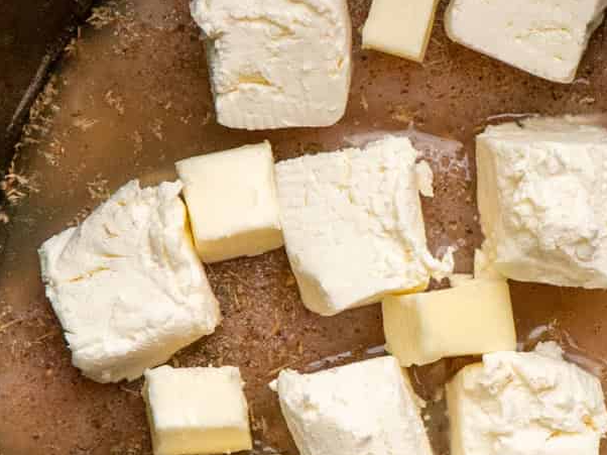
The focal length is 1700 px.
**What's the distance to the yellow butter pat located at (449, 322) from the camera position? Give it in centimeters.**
36 cm

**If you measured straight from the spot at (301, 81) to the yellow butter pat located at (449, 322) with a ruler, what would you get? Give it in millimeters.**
60 mm

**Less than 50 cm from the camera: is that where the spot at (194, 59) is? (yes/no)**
yes

